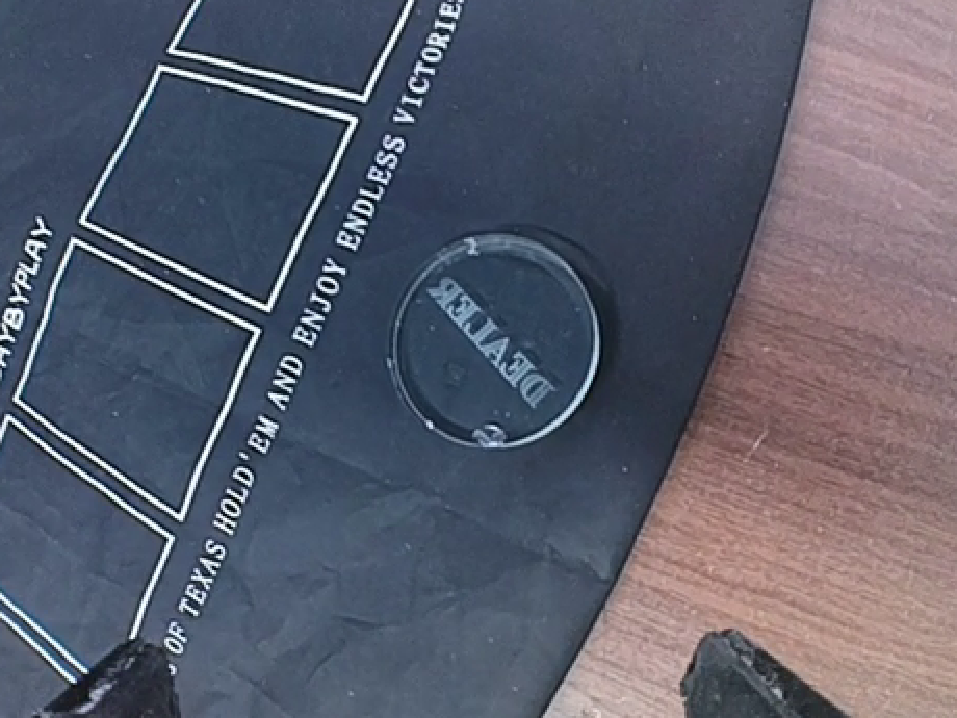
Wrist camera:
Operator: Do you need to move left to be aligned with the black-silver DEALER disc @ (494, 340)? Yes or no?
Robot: no
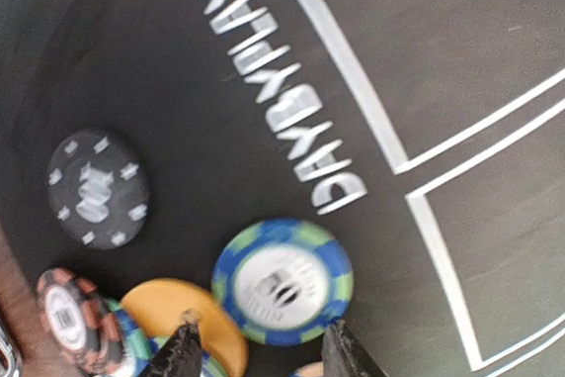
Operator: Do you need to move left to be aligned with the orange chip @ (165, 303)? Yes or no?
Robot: yes
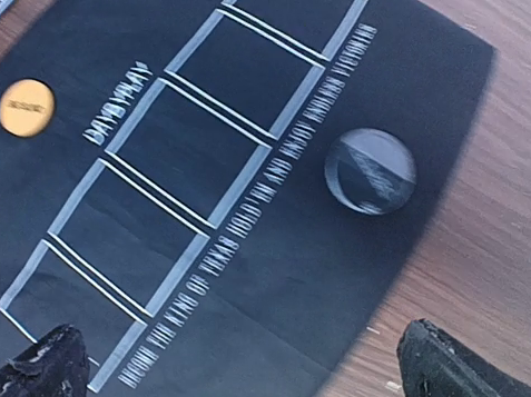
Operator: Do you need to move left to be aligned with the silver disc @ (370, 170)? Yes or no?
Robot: no
